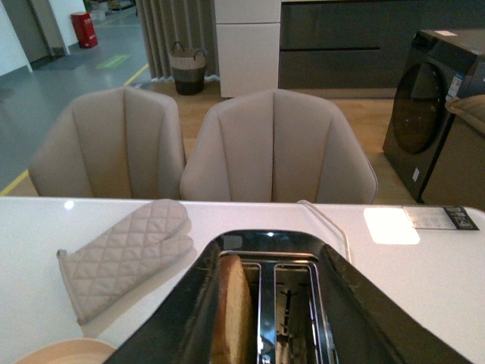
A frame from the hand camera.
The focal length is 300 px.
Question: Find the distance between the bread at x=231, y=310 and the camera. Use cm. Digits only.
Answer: 25.3

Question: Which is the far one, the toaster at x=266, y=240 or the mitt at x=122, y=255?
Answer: mitt

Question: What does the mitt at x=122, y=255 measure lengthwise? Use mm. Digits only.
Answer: 246

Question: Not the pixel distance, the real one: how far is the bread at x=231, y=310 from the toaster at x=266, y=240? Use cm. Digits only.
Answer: 11.4

